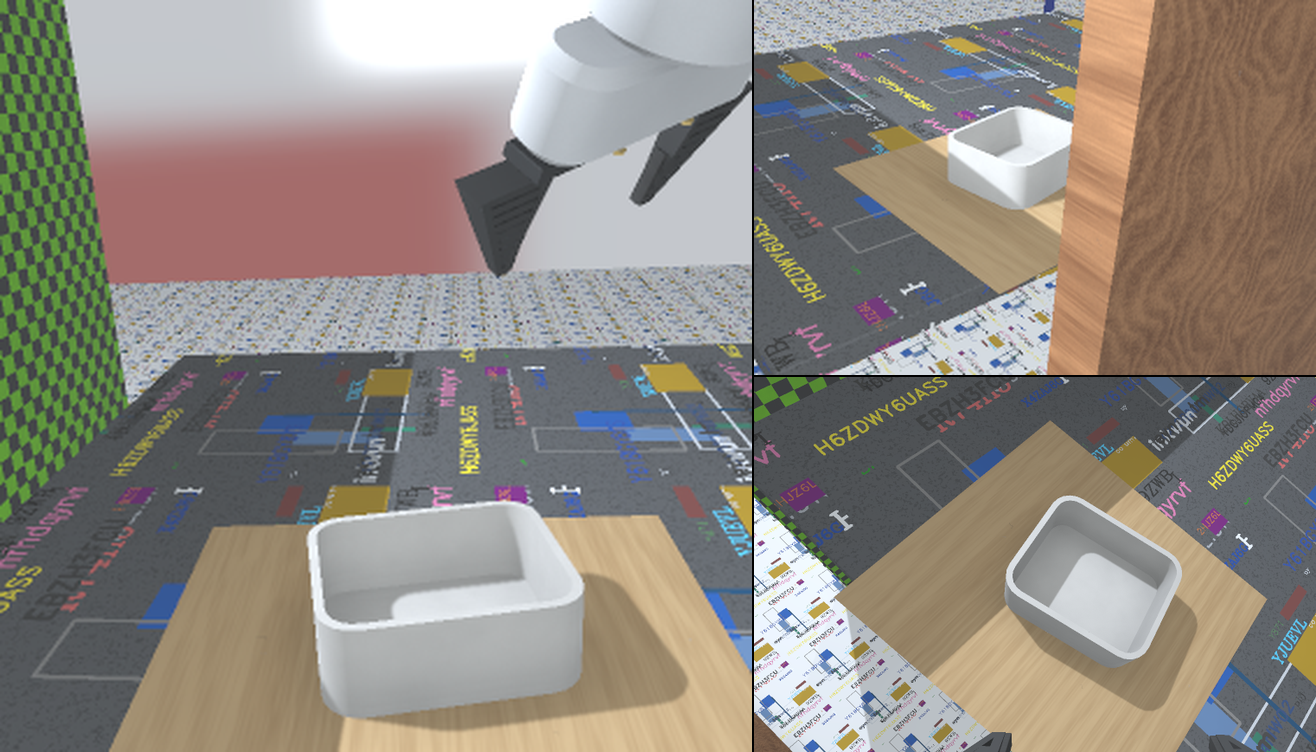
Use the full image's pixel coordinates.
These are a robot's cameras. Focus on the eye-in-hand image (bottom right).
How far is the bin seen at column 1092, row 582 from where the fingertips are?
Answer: around 13.6 in
